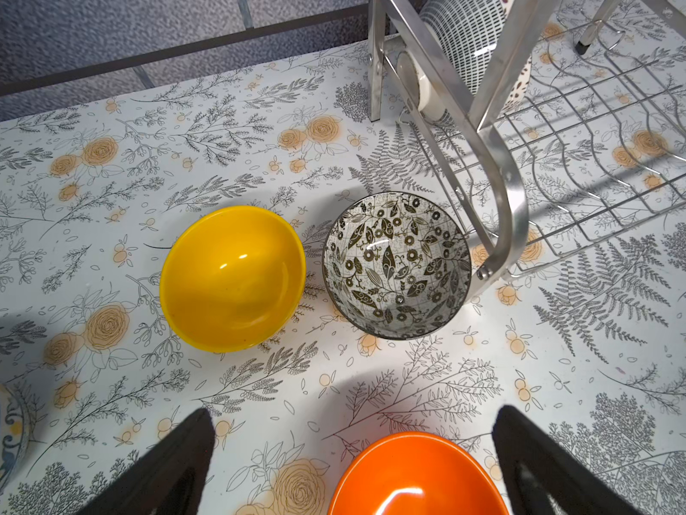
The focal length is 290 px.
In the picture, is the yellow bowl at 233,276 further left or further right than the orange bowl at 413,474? left
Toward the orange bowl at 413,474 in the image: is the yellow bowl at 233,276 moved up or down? down
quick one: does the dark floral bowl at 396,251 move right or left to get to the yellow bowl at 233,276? left
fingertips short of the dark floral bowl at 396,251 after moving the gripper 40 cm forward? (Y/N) N.
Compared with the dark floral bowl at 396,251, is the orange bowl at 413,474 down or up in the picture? down
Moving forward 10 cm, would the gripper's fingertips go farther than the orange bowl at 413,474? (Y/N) Y.
